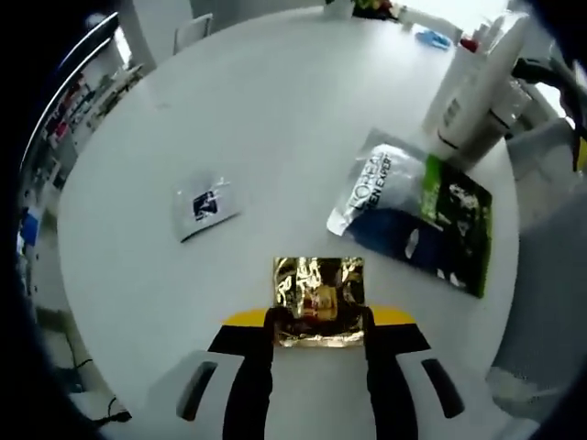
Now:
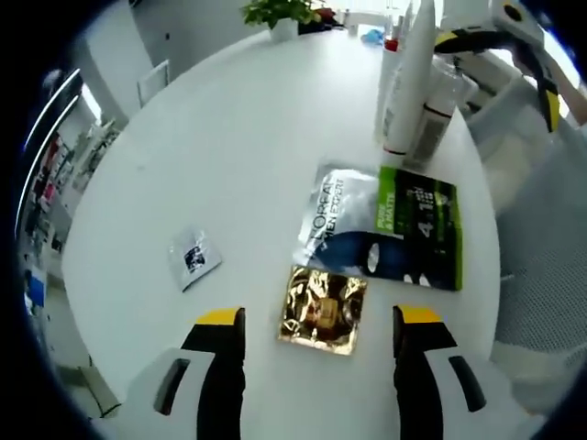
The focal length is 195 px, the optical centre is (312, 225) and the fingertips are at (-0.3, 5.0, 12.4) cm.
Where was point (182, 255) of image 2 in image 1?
[191, 199]
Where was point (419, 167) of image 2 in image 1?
[464, 166]
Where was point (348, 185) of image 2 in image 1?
[397, 163]
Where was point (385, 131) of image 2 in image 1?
[447, 121]
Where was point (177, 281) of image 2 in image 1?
[177, 229]
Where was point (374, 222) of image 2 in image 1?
[419, 206]
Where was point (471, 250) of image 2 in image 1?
[495, 260]
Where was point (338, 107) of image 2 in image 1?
[391, 89]
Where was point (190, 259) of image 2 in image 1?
[199, 205]
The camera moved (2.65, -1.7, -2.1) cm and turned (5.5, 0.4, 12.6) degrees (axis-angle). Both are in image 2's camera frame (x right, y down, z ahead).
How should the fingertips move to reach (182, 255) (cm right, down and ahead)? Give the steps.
Match in image 1: (191, 199)
Lens distortion: too large to triangulate
Estimated depth ≈ 17.3 cm
Right of the camera ≈ -13.9 cm
Down from the camera ≈ 3.1 cm
From the fingertips = (right, down, depth) - fingertips = (-13.9, 3.1, 17.3) - (-0.3, 5.0, 12.4) = (-13.6, -1.9, 4.9) cm
Would closing now pinch that exact spot? no
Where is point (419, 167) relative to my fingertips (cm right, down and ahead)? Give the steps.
Match in image 1: (464, 166)
Lens distortion: too large to triangulate
Estimated depth ≈ 18.0 cm
Right of the camera ≈ 11.6 cm
Down from the camera ≈ -6.3 cm
From the fingertips = (right, down, depth) - fingertips = (11.6, -6.3, 18.0) - (-0.3, 5.0, 12.4) = (11.9, -11.3, 5.6) cm
Would closing now pinch that exact spot? no
